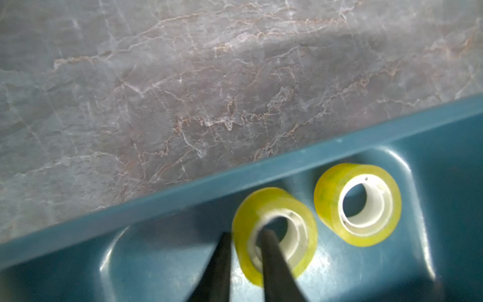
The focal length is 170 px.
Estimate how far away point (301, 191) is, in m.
0.116
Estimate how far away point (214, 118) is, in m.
0.112
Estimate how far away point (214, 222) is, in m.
0.110
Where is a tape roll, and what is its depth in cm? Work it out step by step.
Location: (364, 229)
Edges: (334, 231), (384, 170)
Span in pixels = √((384 - 334)² + (231 - 170)²) = 79 px
Actual span ≈ 4.7 cm
Distance from the camera = focal length · actual span / span in pixels = 170 · 4.7 / 79 = 10.1 cm
